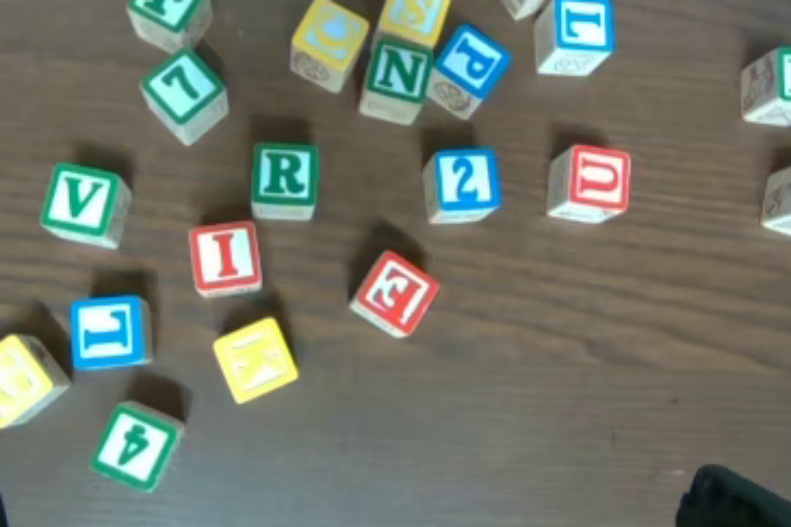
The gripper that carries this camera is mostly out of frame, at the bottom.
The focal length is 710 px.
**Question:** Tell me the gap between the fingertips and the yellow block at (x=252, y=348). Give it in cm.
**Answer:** 22.3 cm.

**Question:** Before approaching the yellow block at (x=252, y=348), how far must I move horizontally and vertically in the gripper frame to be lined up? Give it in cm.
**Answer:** Left: 3.7 cm, then down: 10.2 cm.

